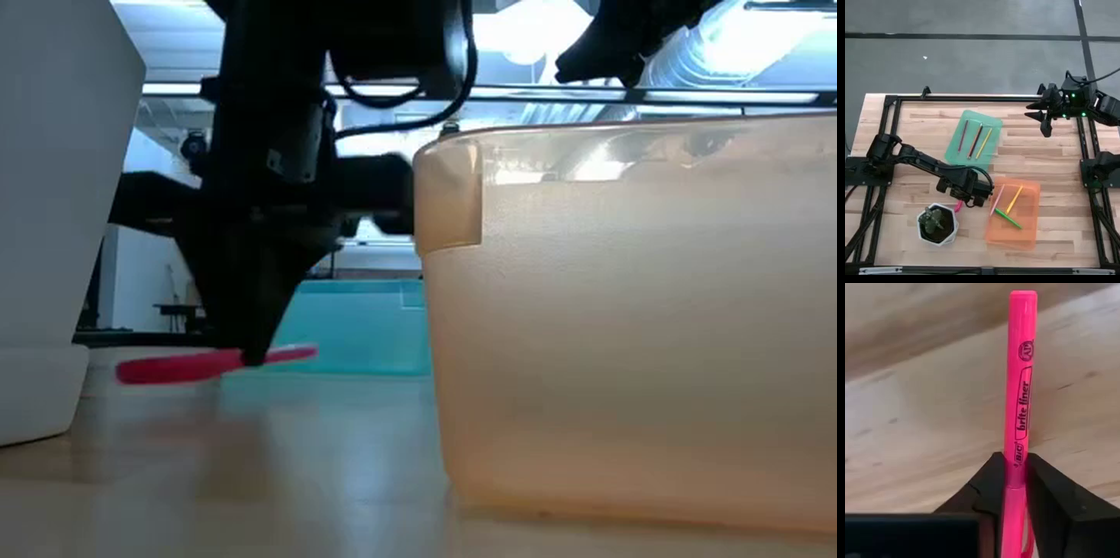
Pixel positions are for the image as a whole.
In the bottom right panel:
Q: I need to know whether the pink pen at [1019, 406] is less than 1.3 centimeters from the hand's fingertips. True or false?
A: False
